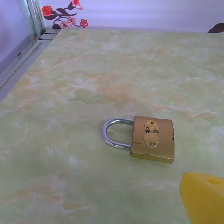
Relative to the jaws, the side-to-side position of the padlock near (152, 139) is 62 millimetres to the right.
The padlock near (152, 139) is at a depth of 177 millimetres.
